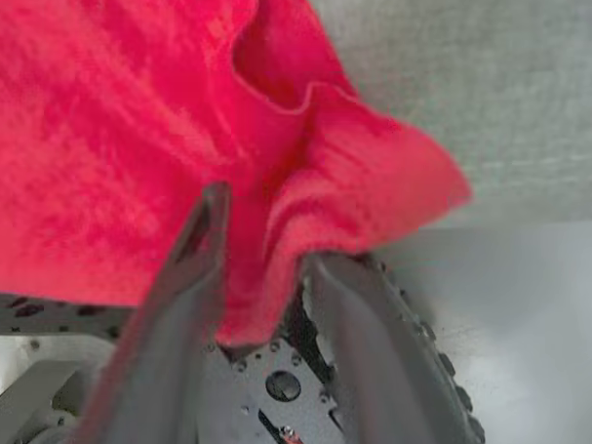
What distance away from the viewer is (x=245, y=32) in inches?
3.58

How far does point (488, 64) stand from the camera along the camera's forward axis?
3.86 inches

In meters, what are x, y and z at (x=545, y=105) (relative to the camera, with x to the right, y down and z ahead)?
(0.053, -0.025, 0.102)

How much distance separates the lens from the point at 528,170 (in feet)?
0.357

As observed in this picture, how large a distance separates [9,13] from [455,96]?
100 mm

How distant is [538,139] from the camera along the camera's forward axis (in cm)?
10.6

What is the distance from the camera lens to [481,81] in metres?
0.100

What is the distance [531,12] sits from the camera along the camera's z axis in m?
0.092

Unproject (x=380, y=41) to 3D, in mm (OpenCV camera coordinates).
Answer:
(18, -38, 97)

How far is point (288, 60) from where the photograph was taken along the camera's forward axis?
93mm

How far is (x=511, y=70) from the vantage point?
0.323ft

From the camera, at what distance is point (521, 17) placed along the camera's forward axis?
9.3 centimetres

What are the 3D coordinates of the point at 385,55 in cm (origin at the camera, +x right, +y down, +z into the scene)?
(1.9, -3.5, 9.8)
